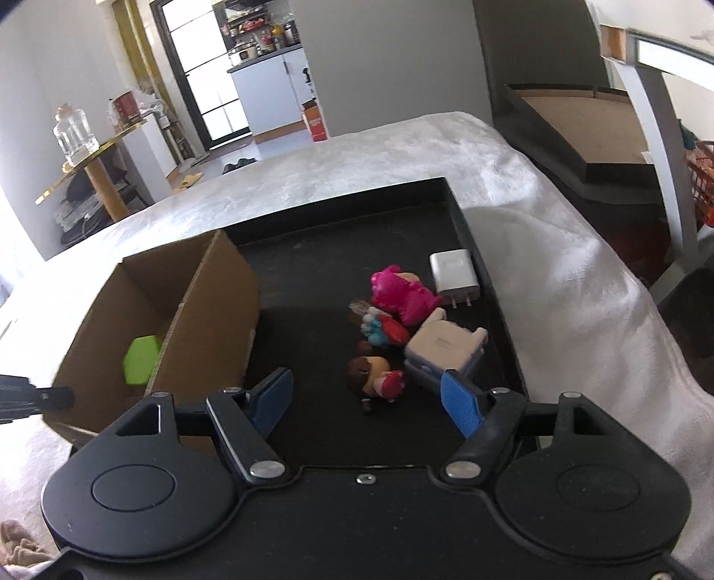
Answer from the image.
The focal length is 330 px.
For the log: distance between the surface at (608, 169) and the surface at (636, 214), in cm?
Approximately 9.2 centimeters.
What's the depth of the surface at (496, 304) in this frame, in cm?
About 22.8 centimeters from the camera.
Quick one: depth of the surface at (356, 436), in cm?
Roughly 21.3 centimeters.
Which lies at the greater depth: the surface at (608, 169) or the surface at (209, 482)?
My answer is the surface at (608, 169).
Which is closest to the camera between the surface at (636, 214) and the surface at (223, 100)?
The surface at (636, 214), it seems.
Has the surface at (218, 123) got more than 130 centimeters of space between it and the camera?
Yes
